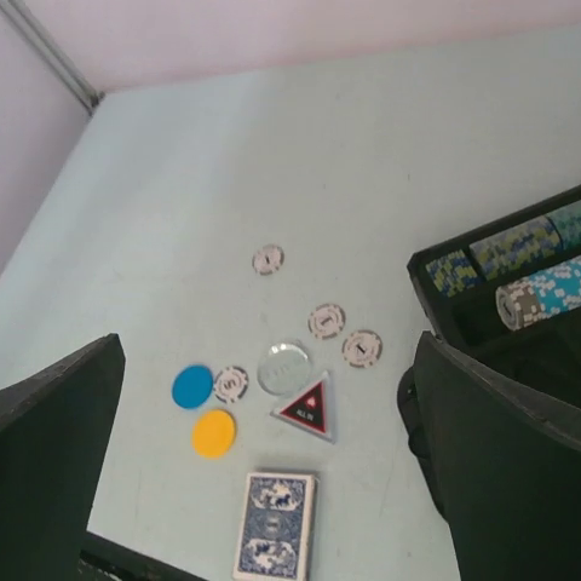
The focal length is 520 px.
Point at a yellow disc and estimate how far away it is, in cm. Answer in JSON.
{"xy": [216, 426], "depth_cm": 54.3}
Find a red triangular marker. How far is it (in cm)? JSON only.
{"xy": [304, 410], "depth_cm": 51.0}
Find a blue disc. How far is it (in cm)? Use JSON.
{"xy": [194, 381], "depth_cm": 58.3}
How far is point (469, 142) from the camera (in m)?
0.599
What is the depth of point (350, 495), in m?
0.459
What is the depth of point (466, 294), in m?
0.454
